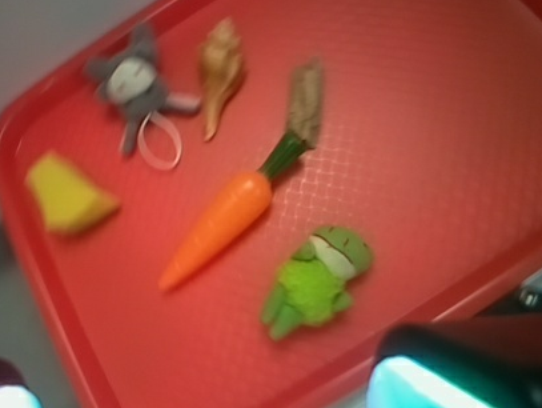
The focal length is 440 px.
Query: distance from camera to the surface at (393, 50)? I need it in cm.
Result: 31.8 centimeters
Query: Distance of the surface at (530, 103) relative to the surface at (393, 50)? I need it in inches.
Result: 3.8 inches
